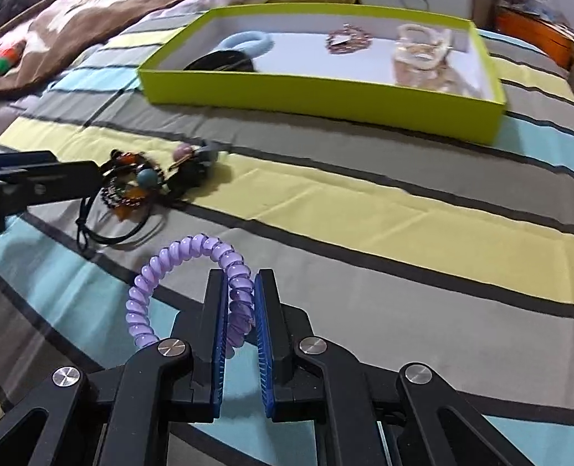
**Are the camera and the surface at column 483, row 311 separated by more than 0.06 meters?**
yes

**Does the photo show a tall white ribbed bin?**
no

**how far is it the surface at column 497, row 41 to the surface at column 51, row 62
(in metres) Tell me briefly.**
Approximately 0.76 meters.

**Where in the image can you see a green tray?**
column 323, row 94

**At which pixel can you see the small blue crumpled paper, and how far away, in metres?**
I can't see the small blue crumpled paper here.

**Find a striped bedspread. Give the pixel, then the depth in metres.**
column 406, row 211, 0.17 meters

